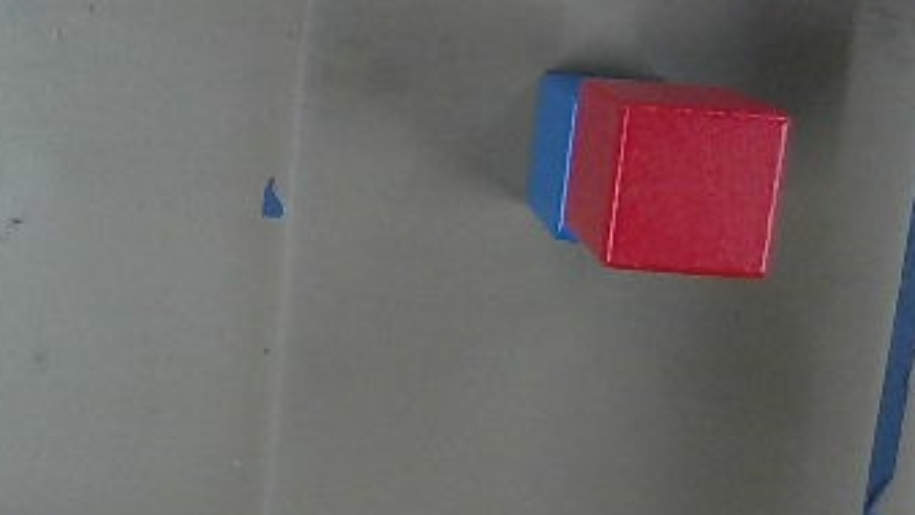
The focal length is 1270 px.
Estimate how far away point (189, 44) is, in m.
0.45
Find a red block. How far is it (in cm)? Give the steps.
Position in the image: (679, 164)
Endpoints: (570, 169), (779, 189)
Size in the image = √((779 - 570)² + (189 - 169)²) = 210 px
Real size ≈ 6.2 cm
Depth = focal length · real size / size in the image = 1270 · 6.2 / 210 = 37.5 cm
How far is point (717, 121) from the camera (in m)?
0.36
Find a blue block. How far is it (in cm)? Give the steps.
Position in the image: (559, 94)
Endpoints: (551, 229), (559, 74)
Size in the image = √((559 - 551)² + (229 - 74)²) = 155 px
Real size ≈ 5.3 cm
Depth = focal length · real size / size in the image = 1270 · 5.3 / 155 = 43.4 cm
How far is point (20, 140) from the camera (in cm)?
45.3
